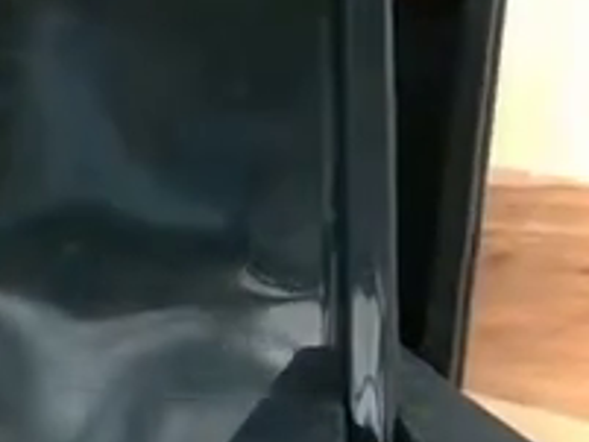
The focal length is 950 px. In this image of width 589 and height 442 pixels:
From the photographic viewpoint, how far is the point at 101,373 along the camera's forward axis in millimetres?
170

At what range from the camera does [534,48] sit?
18.8cm

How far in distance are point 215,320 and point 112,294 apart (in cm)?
2.1

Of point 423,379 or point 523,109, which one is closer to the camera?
point 423,379

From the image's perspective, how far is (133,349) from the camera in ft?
0.555

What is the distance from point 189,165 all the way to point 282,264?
2.6 cm

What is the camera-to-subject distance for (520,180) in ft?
0.598

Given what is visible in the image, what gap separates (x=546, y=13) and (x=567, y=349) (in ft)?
0.219

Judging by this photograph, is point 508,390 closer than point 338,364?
No

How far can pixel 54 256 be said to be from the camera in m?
0.177

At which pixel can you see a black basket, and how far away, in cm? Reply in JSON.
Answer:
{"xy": [13, 282], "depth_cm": 17.8}

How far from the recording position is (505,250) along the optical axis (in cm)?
18.0

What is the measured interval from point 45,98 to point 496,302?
0.095 metres

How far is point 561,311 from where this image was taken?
0.173 metres

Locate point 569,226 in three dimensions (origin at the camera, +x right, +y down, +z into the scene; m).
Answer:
(0.051, 0.001, 0.177)

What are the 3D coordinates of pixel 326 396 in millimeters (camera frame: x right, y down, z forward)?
(3, 17, 89)

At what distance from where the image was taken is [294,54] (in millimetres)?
172
